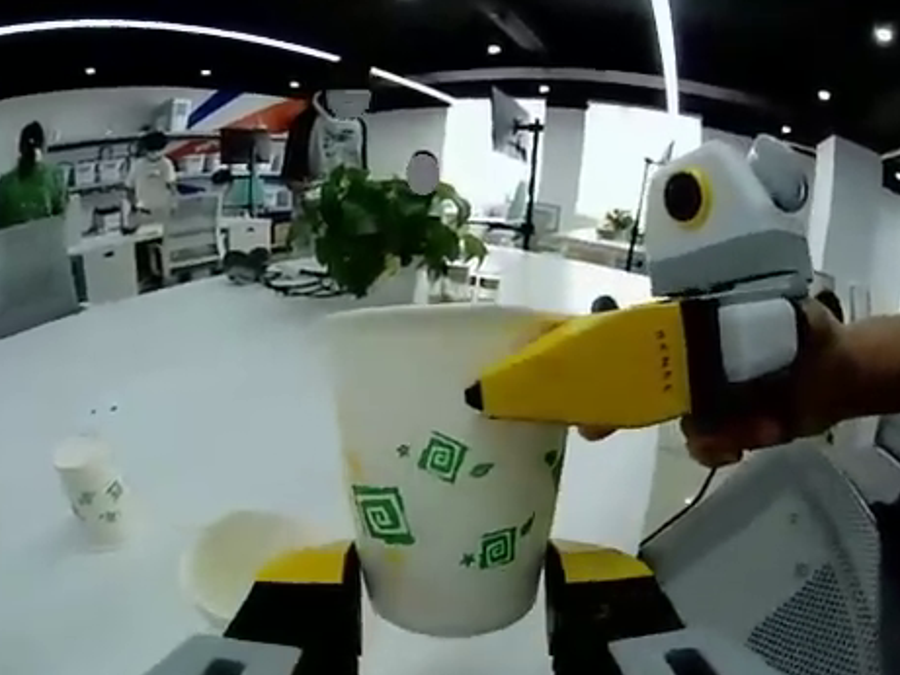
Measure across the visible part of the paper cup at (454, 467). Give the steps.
Physical span ≈ 5.5 cm
Edge pixels: (347, 481), (564, 453)
Span in the image = √((564 − 347)² + (481 − 453)²) = 219 px
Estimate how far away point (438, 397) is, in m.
0.087
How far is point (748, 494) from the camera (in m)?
0.233
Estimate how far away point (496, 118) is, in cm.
183.4
